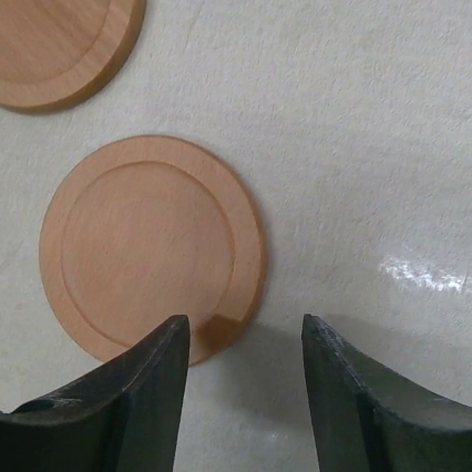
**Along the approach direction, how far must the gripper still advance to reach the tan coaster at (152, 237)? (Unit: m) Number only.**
0.034

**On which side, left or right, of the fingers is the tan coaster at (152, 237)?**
left

